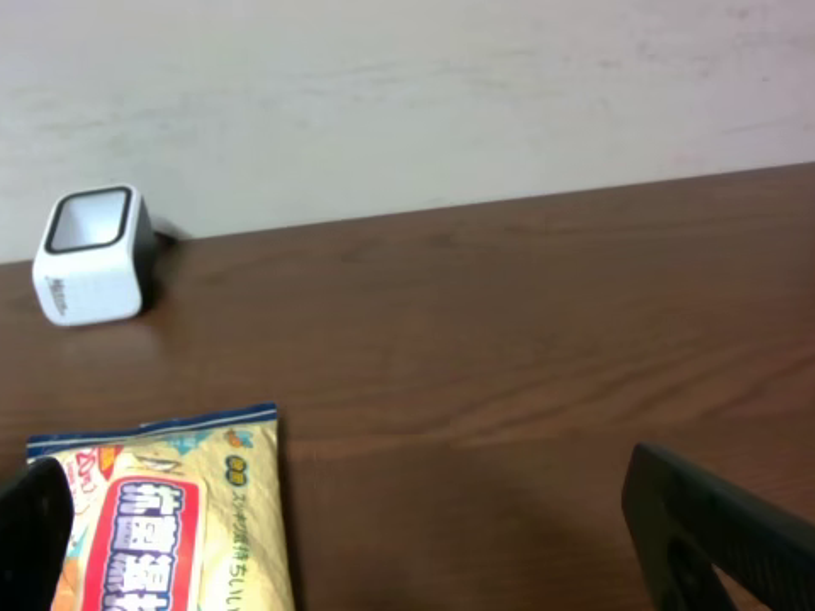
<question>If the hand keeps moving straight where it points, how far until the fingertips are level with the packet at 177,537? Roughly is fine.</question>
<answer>Around 4in.</answer>
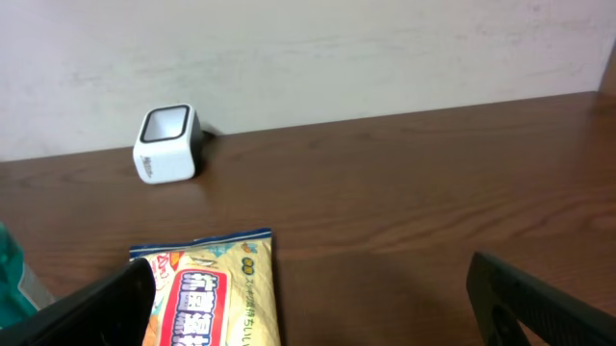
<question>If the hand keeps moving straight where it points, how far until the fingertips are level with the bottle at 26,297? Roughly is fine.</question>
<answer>Around 3in.</answer>
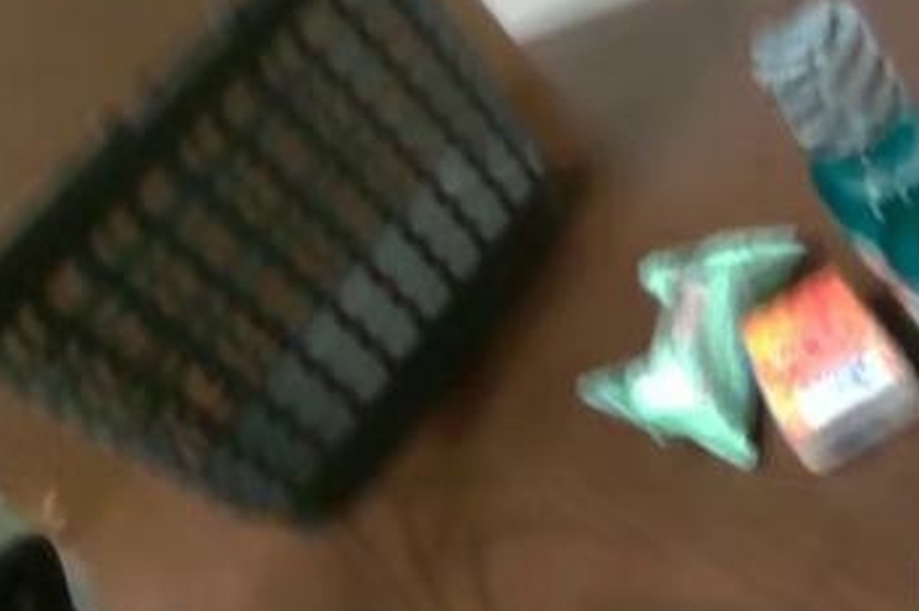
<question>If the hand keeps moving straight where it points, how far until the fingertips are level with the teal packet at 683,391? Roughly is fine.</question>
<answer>Around 10in.</answer>
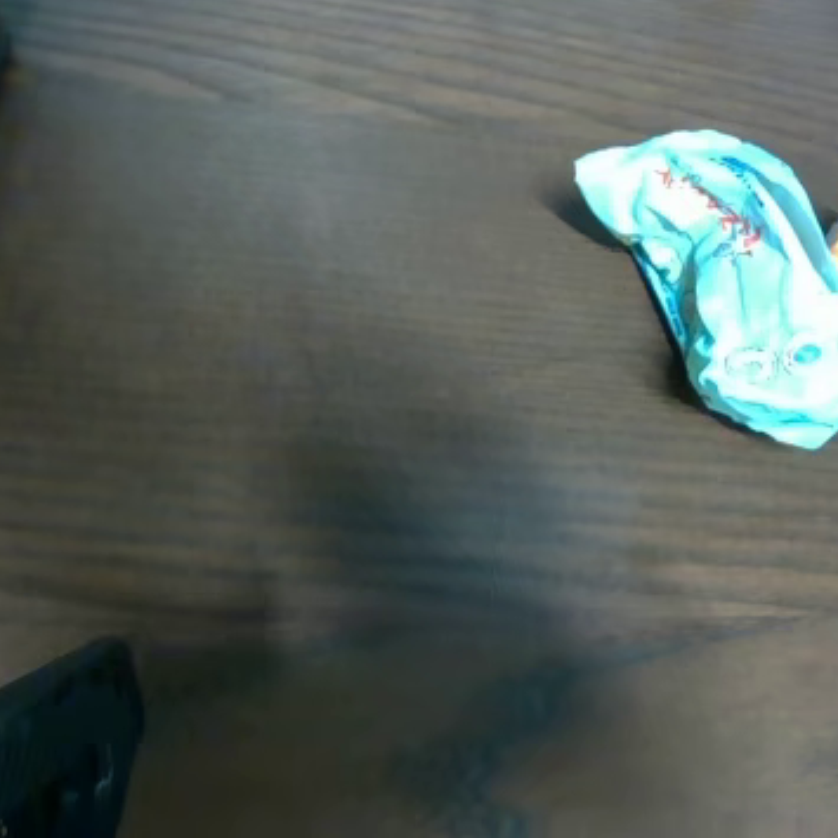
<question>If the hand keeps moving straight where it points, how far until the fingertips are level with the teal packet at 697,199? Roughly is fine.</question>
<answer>Around 6in.</answer>
